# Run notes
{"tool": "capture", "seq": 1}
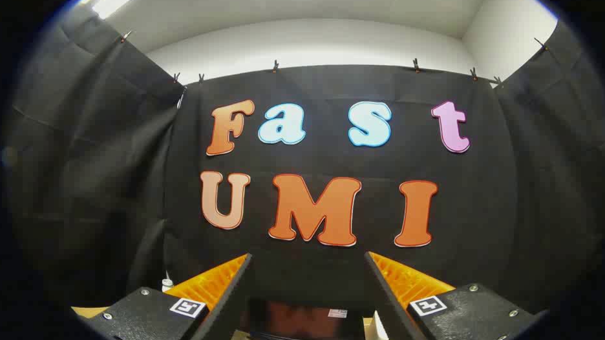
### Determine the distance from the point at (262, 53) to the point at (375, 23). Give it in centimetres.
105.5 cm

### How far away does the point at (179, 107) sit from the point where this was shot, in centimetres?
113.4 cm

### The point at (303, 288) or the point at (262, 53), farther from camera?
The point at (262, 53)

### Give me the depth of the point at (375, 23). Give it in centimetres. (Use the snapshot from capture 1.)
133.6 cm

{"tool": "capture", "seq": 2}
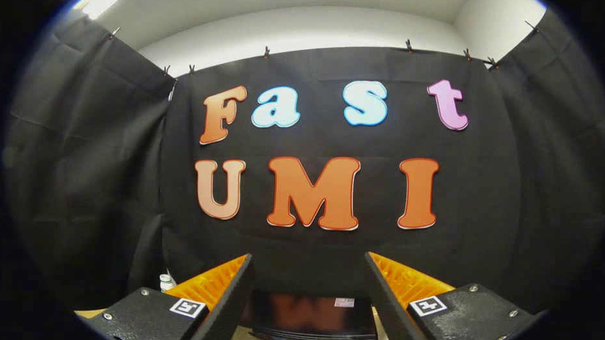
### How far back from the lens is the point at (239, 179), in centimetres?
84.4 cm

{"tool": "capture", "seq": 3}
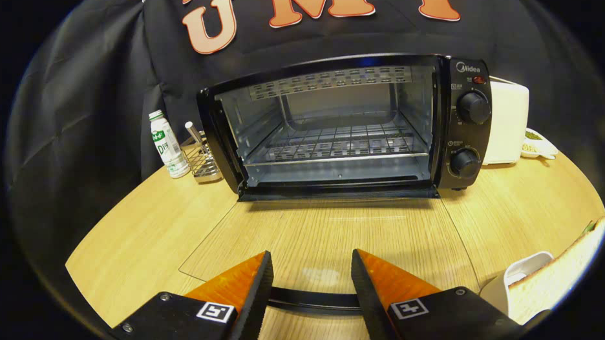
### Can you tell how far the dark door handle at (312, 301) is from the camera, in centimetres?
12.4 cm

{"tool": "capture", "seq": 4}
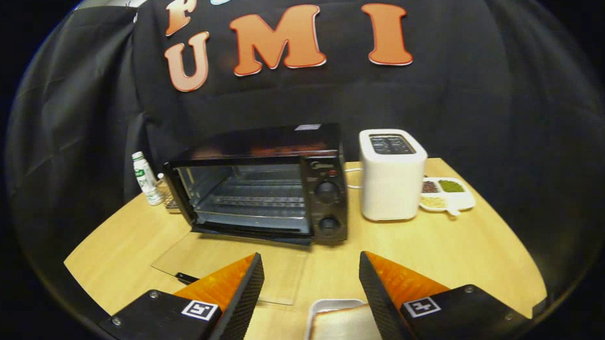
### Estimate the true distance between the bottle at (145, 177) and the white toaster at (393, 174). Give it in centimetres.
62.7 cm

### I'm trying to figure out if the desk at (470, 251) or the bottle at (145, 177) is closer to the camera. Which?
The desk

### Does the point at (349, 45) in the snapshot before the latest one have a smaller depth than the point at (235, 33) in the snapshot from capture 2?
Yes

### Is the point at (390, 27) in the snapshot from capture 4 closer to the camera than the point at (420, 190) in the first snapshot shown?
Yes

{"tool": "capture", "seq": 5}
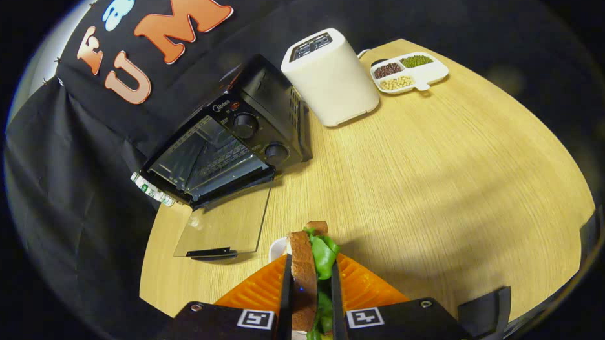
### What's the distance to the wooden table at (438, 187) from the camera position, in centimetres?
21.1 cm

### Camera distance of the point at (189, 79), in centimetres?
64.4 cm

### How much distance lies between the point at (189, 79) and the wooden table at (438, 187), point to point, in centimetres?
83.5 cm

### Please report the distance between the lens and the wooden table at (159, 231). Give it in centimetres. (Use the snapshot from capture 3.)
28.5 cm

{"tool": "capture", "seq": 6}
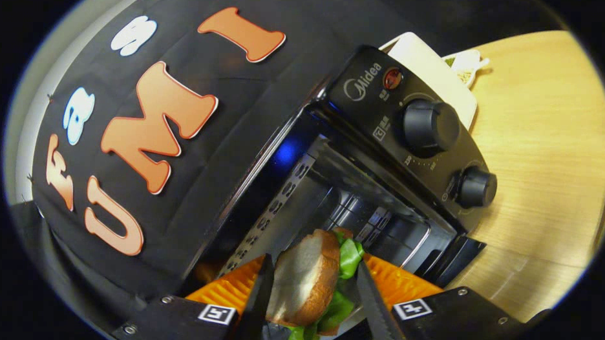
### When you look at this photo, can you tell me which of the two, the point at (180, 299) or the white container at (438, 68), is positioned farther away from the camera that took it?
The white container at (438, 68)

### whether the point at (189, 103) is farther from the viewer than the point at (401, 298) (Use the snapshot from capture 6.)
Yes

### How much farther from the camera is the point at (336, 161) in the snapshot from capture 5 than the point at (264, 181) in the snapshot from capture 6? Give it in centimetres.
21.5 cm

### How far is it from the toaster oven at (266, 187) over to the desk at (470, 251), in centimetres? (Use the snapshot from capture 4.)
43.3 cm

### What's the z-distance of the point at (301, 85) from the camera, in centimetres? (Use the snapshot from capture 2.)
86.3 cm

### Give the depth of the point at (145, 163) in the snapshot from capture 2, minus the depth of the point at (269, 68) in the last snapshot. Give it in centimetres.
40.3 cm

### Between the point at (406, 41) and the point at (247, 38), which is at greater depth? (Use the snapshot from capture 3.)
The point at (247, 38)

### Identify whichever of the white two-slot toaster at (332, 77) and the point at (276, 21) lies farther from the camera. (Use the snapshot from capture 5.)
The point at (276, 21)

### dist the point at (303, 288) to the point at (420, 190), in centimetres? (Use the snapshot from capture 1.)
61.3 cm

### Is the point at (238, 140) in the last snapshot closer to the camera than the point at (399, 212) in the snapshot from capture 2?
Yes

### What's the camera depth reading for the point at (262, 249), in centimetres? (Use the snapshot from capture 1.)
78.8 cm

